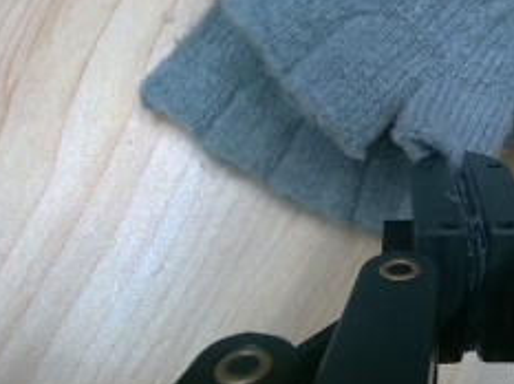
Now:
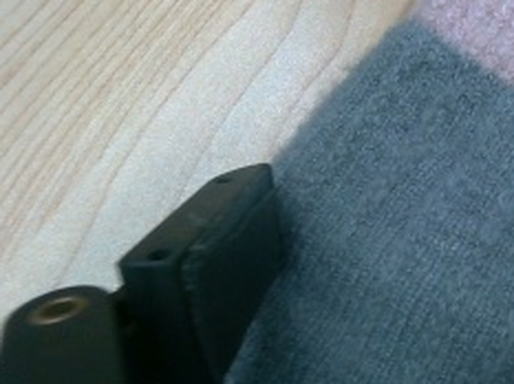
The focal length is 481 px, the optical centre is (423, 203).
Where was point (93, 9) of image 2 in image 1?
out of view
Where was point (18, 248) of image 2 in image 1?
[71, 6]
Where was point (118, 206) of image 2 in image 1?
out of view
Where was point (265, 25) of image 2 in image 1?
out of view
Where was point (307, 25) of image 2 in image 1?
out of view
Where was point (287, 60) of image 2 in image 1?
out of view
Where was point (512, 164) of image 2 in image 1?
out of view
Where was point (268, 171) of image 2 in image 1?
on the gripper
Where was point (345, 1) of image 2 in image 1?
out of view
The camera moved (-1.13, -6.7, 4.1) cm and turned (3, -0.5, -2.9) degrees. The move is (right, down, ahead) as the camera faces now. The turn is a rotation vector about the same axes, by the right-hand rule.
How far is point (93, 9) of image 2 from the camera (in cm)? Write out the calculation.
Same point in image 1: out of view, so can't triangulate
Depth ~ 12.4 cm
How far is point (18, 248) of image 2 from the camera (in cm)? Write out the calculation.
Same point in image 1: (71, 6)
Lens distortion: too large to triangulate
Depth ~ 10.6 cm
